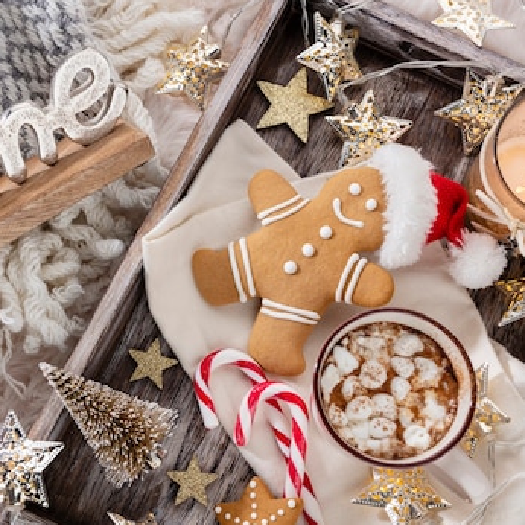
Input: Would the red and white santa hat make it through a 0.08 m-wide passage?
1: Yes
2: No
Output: 1
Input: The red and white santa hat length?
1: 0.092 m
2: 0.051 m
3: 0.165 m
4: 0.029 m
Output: 1
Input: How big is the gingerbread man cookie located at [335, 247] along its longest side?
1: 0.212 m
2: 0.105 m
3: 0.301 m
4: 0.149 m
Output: 4
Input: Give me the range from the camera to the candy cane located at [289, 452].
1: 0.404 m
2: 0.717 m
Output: 2
